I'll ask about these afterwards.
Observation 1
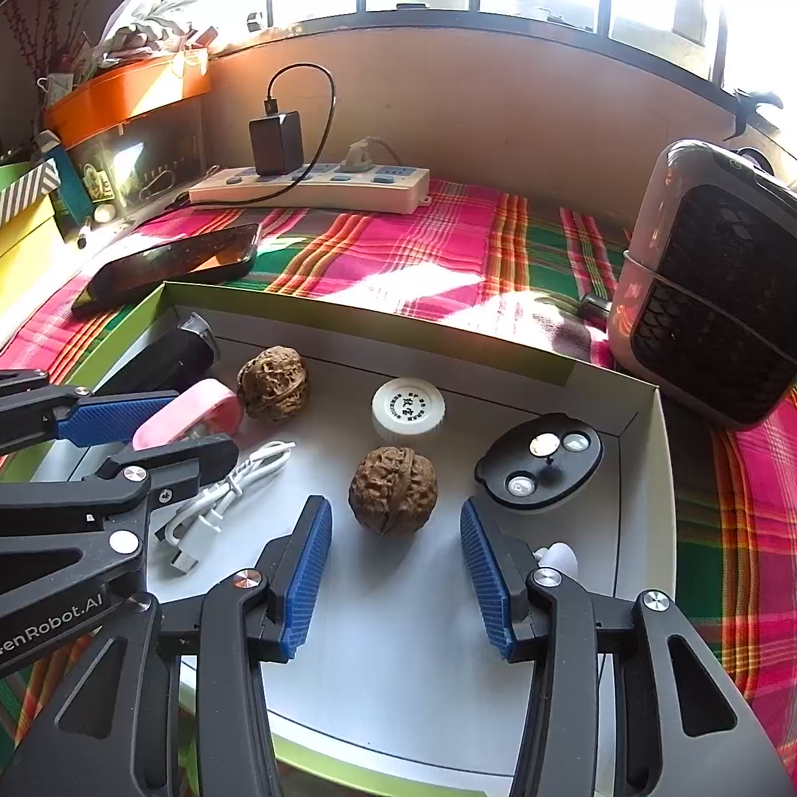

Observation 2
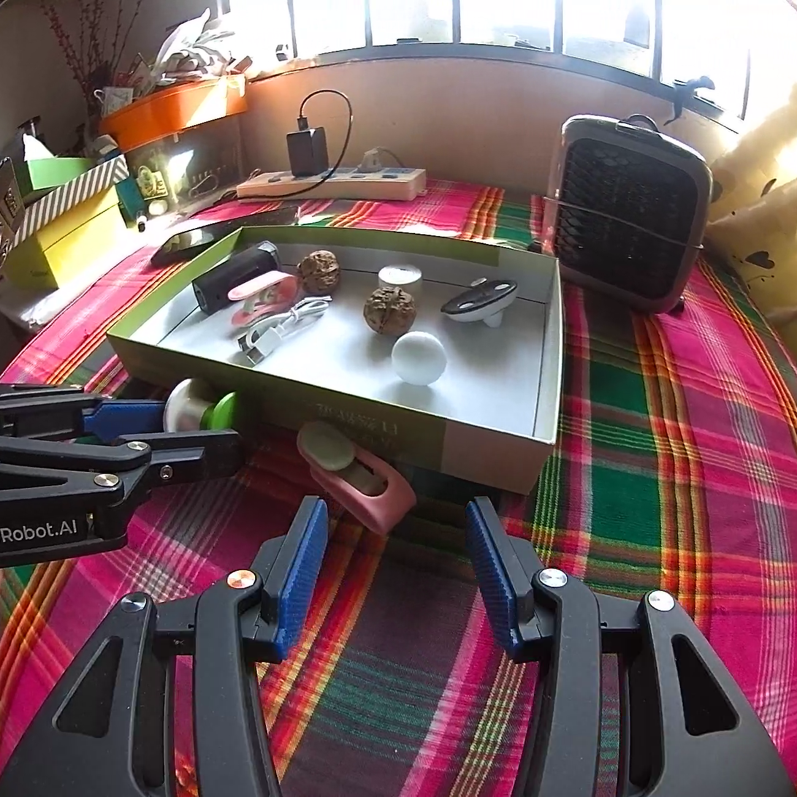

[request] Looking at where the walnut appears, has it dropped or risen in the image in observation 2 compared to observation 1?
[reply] risen
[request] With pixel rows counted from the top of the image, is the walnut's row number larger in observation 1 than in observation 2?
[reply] yes
